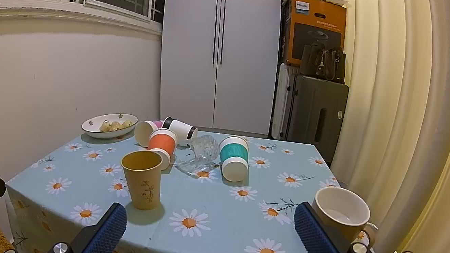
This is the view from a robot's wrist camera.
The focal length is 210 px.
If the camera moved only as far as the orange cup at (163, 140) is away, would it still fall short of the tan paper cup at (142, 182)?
no
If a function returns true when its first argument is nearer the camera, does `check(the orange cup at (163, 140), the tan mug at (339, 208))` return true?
no
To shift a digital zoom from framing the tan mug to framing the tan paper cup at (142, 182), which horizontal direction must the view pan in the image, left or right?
left
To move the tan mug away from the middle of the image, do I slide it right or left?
right
